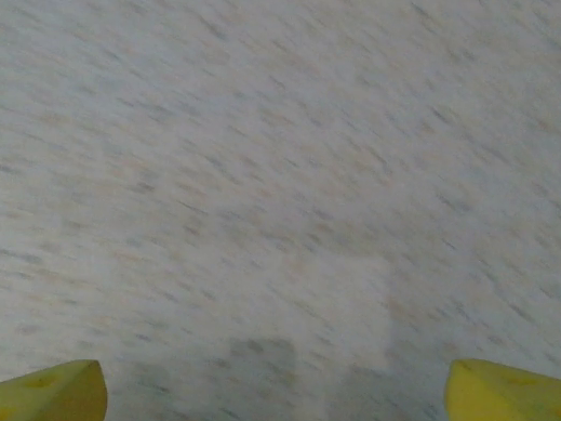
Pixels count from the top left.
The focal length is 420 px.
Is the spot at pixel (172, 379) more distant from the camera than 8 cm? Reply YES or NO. YES
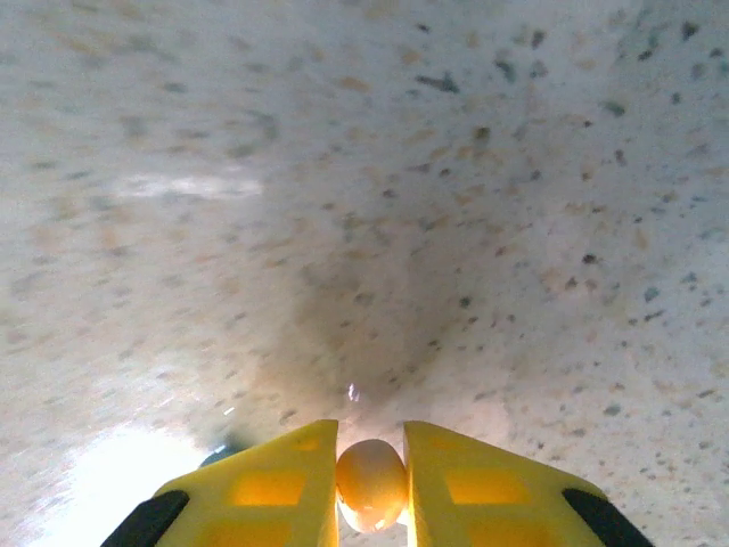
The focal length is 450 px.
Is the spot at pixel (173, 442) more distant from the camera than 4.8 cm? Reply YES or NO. YES
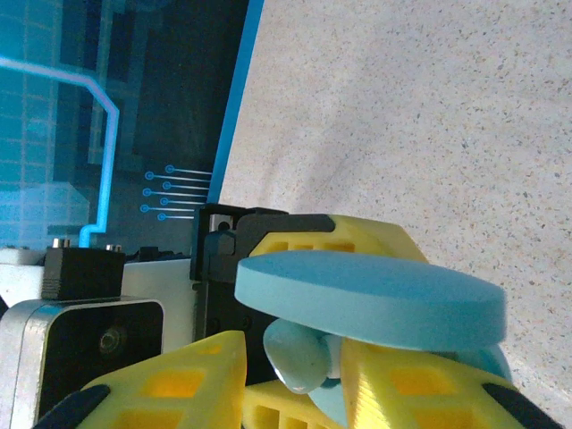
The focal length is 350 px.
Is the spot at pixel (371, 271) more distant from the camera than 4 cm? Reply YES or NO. YES
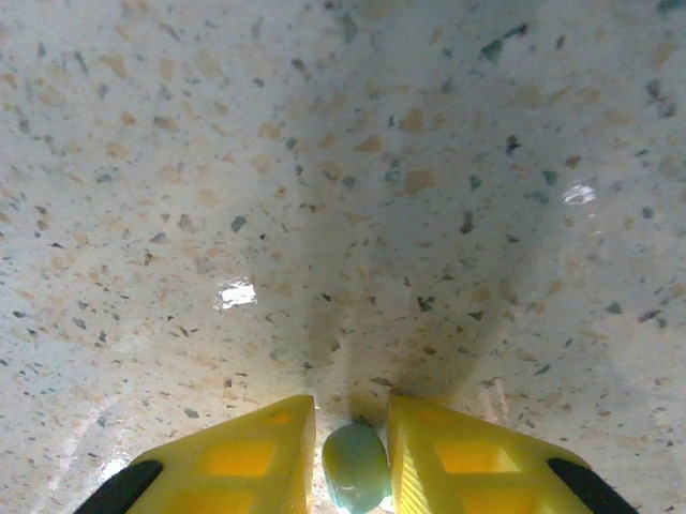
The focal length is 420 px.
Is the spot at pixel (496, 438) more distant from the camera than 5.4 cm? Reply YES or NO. YES
